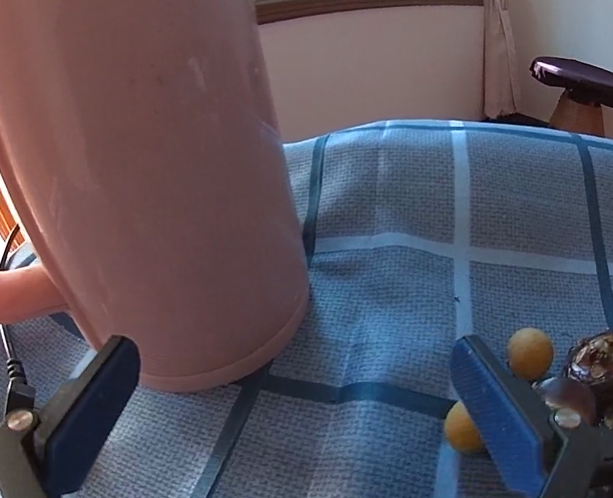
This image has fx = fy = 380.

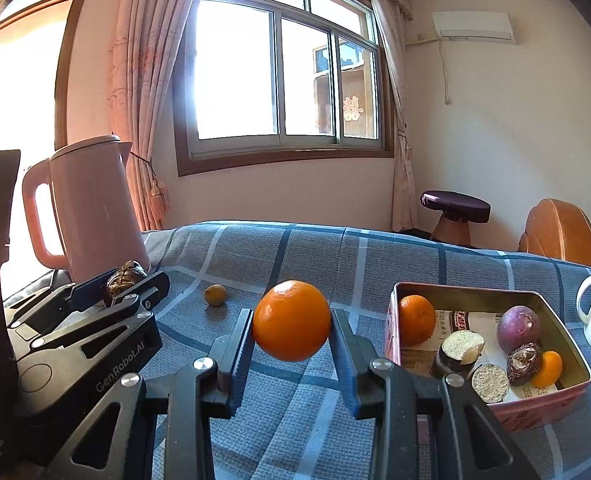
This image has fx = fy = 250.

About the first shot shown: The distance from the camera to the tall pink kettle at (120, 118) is 10.5 cm.
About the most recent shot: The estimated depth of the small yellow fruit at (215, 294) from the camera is 28.0 cm.
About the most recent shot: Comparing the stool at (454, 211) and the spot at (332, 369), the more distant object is the stool at (454, 211).
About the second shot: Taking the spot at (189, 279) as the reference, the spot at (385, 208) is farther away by 187.0 cm.
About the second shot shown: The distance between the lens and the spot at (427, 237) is 218.8 cm.
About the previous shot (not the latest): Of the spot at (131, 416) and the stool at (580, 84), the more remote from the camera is the stool at (580, 84).
